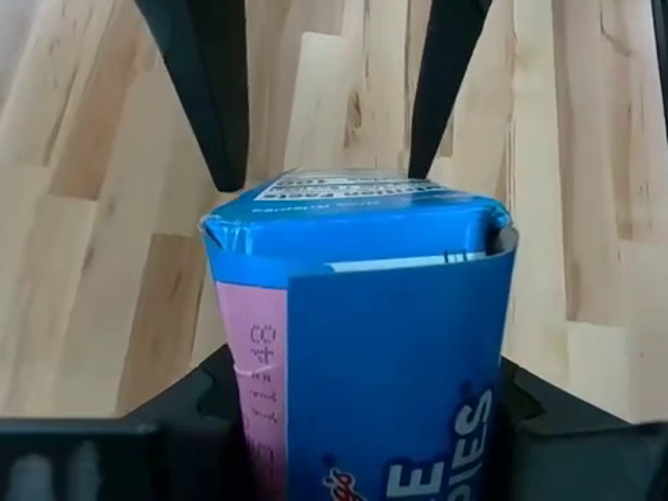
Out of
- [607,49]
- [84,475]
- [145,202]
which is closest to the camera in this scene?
[84,475]

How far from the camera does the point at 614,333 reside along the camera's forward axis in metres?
0.346

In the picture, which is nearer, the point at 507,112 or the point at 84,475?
the point at 84,475

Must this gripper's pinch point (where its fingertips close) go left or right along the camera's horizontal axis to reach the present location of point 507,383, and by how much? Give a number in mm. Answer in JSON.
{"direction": "right", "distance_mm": 23}

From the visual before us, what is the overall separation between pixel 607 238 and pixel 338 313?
1.250ft

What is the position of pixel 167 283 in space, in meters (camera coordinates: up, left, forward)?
(-0.023, 0.119, 0.315)

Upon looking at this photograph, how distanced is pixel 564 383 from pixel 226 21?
0.330 meters

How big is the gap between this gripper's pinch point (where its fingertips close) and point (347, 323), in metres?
0.057

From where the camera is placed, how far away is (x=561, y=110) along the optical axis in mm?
397

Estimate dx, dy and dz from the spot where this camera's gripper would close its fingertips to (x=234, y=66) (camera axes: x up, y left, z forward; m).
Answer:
(0.068, 0.030, 0.006)

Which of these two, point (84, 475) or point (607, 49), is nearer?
point (84, 475)

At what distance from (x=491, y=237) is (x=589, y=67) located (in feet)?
1.448

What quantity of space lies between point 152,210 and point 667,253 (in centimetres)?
40.3

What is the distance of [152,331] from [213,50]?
241 millimetres

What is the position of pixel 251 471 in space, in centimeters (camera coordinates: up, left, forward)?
(-3.1, 1.2, 6.3)

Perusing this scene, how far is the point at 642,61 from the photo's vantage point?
0.422 meters

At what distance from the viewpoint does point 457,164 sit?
369mm

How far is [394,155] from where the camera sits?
0.365 metres

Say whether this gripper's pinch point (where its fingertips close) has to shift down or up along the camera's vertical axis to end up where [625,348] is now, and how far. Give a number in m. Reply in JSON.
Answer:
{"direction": "down", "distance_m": 0.053}

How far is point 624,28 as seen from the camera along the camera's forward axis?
1.415 ft

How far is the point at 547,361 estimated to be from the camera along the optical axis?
1.097ft

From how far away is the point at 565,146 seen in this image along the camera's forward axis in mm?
387

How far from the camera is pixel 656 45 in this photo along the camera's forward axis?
16.93 inches

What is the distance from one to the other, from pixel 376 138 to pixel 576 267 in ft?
0.609

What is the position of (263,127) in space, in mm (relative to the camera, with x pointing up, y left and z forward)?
(98, 57, 358)

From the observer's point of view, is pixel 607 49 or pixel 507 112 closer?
pixel 507 112

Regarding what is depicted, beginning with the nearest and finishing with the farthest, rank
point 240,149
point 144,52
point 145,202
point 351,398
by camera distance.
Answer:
point 351,398 → point 240,149 → point 145,202 → point 144,52
